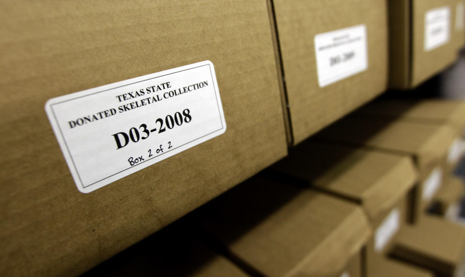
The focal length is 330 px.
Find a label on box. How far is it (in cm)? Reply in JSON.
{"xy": [135, 122], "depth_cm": 17.4}
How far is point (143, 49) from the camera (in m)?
0.172
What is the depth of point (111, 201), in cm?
17.0
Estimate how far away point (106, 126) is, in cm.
16.6
